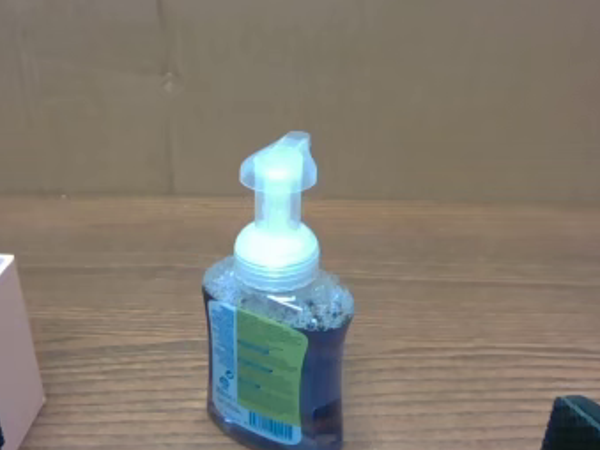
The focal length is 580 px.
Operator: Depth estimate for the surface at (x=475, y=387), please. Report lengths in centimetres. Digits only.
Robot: 37.6
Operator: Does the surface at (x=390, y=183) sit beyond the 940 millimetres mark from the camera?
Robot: No
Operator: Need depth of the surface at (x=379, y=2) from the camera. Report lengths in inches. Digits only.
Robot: 21.6
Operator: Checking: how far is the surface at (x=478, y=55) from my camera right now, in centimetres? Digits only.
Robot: 57.4
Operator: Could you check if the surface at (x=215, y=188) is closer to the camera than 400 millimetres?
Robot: No
